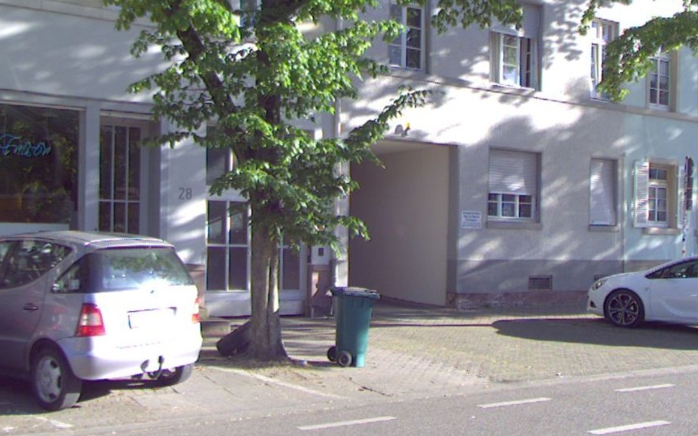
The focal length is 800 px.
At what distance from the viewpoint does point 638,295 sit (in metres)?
14.7

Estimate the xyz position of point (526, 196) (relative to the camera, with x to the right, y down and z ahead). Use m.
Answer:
(4.15, -0.48, 18.74)

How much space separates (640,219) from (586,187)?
201 centimetres

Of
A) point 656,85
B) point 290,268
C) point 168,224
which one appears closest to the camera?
point 168,224

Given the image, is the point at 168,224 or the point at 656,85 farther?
the point at 656,85

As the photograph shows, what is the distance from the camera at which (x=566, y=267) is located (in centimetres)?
1907

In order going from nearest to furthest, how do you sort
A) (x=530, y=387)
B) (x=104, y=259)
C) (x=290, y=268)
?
(x=104, y=259) < (x=530, y=387) < (x=290, y=268)

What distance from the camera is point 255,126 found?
32.1 feet

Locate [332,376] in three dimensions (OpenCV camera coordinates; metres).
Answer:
(-0.18, 1.68, 8.77)

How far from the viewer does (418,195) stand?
1843 centimetres

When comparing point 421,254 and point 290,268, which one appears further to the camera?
point 421,254

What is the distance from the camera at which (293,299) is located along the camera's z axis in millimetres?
15474

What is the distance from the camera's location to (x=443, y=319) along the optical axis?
14.0 metres

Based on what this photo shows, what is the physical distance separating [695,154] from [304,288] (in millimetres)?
12379

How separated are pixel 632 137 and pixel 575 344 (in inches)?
404

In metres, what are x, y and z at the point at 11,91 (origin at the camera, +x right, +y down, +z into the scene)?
(-5.36, -1.92, 12.63)

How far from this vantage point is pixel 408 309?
15.3 m

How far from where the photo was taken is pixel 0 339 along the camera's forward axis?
775 centimetres

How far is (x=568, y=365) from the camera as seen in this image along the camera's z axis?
1002 centimetres

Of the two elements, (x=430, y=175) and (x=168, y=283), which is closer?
(x=168, y=283)

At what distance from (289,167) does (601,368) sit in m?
4.59

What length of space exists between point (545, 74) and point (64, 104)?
10721mm

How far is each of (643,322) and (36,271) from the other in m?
10.8
